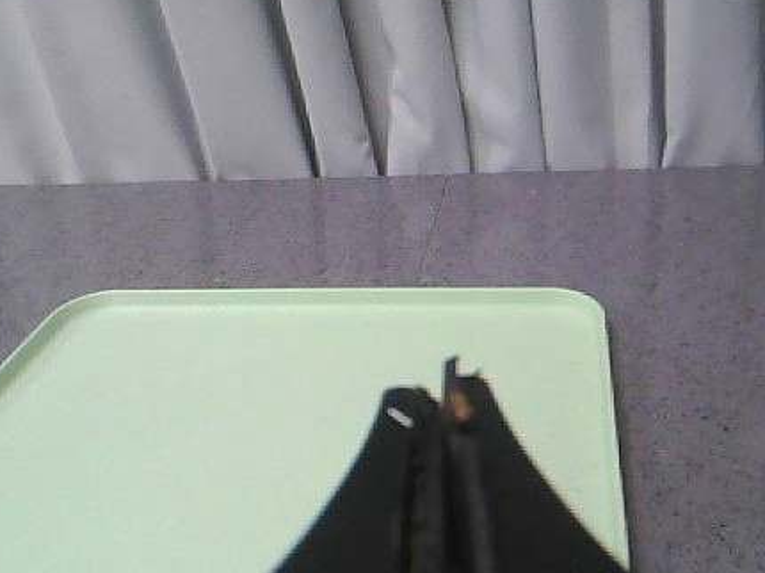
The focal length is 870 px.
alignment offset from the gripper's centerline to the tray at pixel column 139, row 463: left by 15.5 cm; down by 21.9 cm
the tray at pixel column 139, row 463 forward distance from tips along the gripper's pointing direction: 29.2 cm
